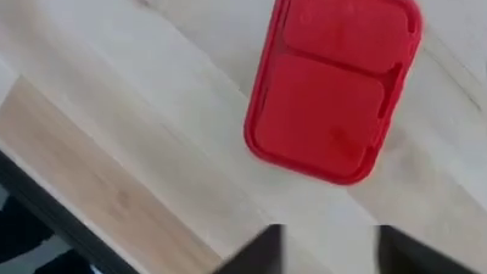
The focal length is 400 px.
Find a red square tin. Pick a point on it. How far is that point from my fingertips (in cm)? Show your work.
Where the fingertips would meet: pixel (334, 240), depth ≈ 10.9 cm
Red square tin: pixel (334, 74), depth ≈ 12.9 cm
Ahead = object depth − fingertip depth = 12.9 − 10.9 = 2.0 cm
Right of the fingertips ≈ 0.2 cm
Down from the fingertips ≈ -5.1 cm
Distance = √(ahead² + right² + down²) = √(2.0² + 0.2² + (-5.1)²) = 5.5 cm
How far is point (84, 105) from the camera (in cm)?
23.6
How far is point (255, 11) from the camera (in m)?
0.207
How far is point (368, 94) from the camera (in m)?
0.129
